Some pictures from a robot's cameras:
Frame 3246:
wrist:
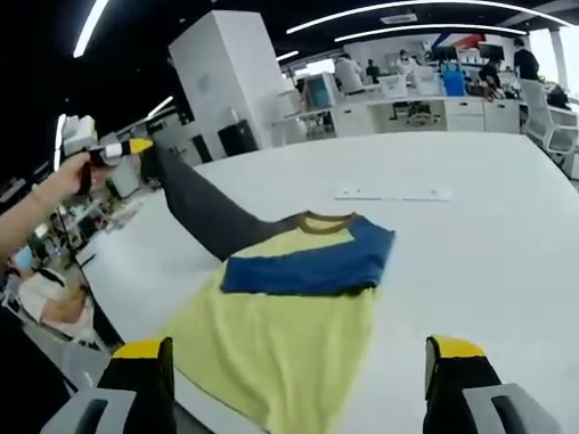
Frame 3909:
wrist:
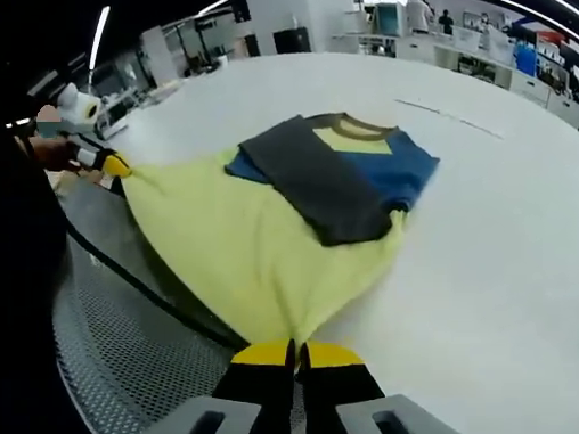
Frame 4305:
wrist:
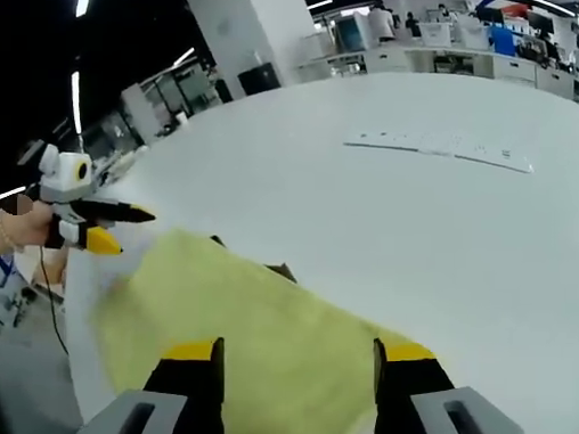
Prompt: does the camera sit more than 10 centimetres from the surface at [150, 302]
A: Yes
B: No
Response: A

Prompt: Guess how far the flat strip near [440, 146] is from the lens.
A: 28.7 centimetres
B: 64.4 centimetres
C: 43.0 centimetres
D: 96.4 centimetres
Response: A

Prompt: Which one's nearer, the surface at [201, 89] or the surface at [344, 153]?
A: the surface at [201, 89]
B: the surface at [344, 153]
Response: B

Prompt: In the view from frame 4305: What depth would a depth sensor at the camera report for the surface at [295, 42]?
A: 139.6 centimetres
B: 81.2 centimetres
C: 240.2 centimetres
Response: C

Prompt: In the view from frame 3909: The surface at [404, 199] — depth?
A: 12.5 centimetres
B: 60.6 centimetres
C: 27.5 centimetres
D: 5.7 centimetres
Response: C

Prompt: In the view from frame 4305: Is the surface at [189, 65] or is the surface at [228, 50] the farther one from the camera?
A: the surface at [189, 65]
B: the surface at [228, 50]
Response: A

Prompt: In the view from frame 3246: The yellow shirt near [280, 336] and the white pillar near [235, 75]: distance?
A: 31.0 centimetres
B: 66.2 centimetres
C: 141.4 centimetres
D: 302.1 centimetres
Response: D

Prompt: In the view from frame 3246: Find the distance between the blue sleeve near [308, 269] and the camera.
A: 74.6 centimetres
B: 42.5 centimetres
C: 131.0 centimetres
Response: B

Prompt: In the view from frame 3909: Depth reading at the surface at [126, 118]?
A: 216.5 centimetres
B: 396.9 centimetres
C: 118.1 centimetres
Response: C

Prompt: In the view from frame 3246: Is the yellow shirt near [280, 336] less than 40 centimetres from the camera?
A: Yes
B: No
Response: A

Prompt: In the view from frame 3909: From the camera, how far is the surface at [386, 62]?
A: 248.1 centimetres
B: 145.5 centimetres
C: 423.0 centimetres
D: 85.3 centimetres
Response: D

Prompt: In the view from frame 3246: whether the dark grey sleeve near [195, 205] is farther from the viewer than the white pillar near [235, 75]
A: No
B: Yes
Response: A

